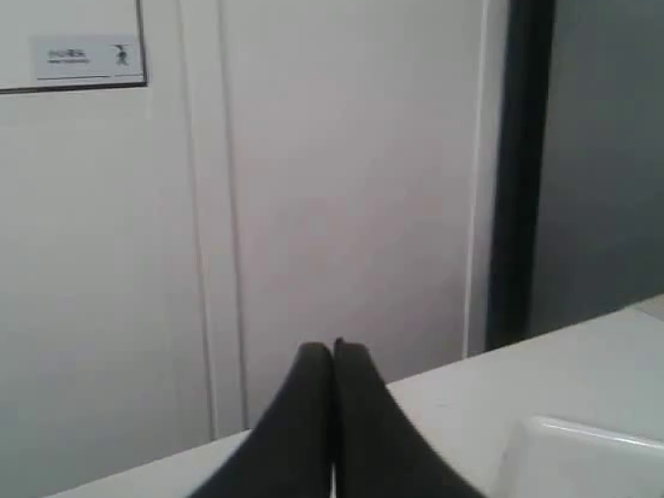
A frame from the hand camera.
The estimated depth of the point at x=231, y=212 from the camera is 1050 mm.
Depth-wise, the point at x=142, y=45 exceeds the point at x=553, y=496 by 388 mm.
Comparing how far the point at x=427, y=253 and the point at x=60, y=12 are from the camera, the farther is the point at x=427, y=253.
When the point at x=171, y=449 and the point at x=87, y=115 are compared by camera distance, the farther is the point at x=171, y=449.
Going straight from the point at x=231, y=212 to the point at x=87, y=115 covers 281 mm.
The distance of the point at x=427, y=253 from the point at x=553, y=496 is about 721 mm.
